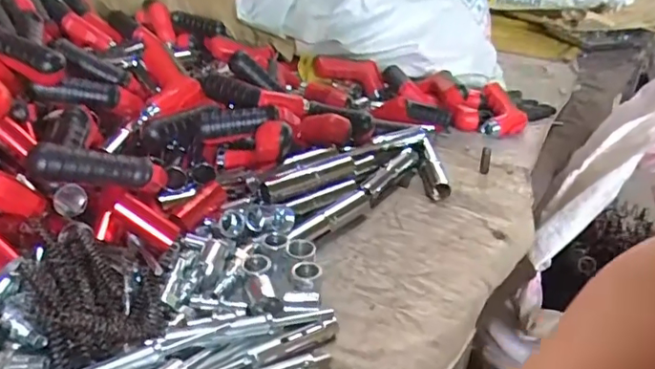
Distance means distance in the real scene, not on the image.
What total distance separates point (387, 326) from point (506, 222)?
9.70 inches

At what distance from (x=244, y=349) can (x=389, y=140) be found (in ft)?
1.323

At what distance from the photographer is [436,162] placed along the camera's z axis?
0.747 metres

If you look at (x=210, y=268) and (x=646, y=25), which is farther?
(x=646, y=25)

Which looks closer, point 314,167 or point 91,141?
point 91,141

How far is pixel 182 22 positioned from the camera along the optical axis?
3.609 feet

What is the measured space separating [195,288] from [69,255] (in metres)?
0.116

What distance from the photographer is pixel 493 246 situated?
0.621 meters

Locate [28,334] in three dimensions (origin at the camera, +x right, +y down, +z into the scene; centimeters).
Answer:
(-22.8, 11.4, 41.7)

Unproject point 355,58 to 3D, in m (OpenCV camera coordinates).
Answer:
(0.053, -0.238, 1.037)

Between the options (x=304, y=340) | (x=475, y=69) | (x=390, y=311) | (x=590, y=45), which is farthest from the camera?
(x=590, y=45)

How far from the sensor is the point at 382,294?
541mm

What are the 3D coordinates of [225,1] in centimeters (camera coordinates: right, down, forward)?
(-20.8, -37.5, 112.0)

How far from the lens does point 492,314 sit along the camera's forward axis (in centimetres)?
76.1

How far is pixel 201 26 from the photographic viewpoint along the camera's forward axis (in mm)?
1098

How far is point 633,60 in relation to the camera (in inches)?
49.80

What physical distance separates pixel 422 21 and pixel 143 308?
765mm

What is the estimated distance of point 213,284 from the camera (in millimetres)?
535

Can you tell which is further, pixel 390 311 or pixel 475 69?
pixel 475 69

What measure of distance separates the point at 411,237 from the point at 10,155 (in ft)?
1.435

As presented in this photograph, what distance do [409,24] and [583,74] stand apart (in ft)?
1.406

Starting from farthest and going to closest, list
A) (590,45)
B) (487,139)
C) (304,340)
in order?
1. (590,45)
2. (487,139)
3. (304,340)

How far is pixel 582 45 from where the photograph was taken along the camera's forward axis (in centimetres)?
136.7
